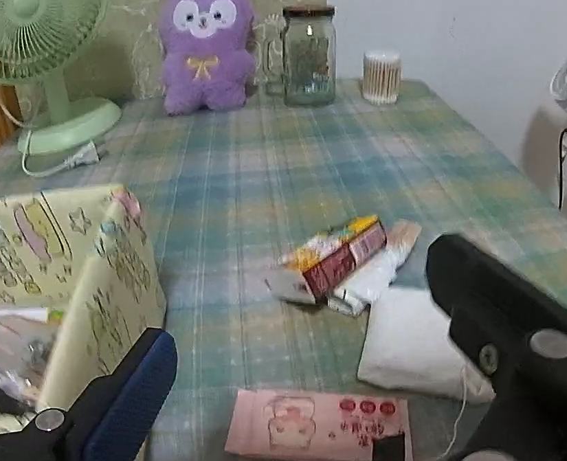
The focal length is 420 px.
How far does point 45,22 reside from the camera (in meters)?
0.40

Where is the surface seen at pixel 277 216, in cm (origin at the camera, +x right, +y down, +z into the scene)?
(-0.5, -1.2, 37.0)

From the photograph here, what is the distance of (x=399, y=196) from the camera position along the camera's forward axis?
15.12 inches

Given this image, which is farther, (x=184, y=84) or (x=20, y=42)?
(x=184, y=84)

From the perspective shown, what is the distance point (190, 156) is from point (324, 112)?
20.3 cm

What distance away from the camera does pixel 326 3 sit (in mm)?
607

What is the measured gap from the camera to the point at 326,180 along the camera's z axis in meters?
0.41

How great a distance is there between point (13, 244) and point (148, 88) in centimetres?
49.6

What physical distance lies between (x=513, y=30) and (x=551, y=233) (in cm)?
52.7

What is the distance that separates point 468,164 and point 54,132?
0.54m

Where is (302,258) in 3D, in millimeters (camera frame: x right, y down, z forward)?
(11, 17, 259)

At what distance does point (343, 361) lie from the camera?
24.4cm

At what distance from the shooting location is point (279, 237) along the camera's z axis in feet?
1.13

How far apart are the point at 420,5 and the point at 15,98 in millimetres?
731

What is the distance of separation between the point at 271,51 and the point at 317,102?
5.63 inches

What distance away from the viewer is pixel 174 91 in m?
0.57

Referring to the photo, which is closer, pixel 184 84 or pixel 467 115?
pixel 184 84

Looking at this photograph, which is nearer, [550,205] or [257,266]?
[257,266]

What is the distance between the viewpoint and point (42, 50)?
1.388ft

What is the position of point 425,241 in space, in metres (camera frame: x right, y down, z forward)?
(0.114, 0.009, 0.327)

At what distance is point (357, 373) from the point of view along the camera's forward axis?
8.80 inches

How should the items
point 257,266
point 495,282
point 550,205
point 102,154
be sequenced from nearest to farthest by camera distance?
1. point 495,282
2. point 257,266
3. point 550,205
4. point 102,154

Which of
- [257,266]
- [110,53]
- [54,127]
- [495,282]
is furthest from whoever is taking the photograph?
[110,53]
